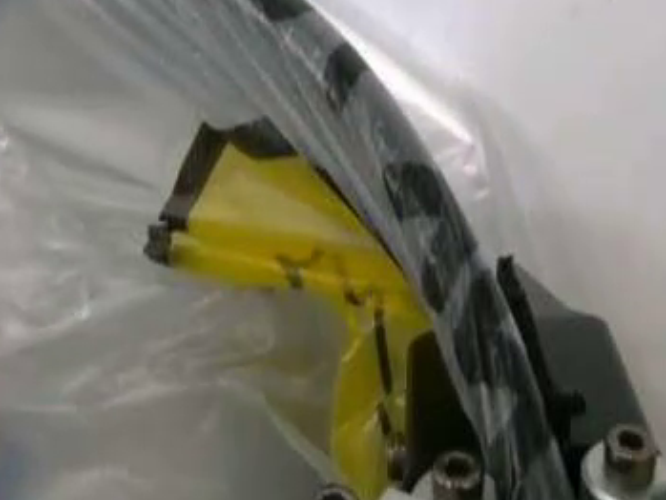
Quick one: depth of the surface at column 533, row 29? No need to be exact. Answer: ~352 millimetres
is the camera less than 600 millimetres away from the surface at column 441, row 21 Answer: Yes
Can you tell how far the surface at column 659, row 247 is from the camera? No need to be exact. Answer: ~347 millimetres
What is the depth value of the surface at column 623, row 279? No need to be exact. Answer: ~362 millimetres
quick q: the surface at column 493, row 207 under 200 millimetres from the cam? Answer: No
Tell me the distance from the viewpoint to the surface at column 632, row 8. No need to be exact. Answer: ~324 millimetres
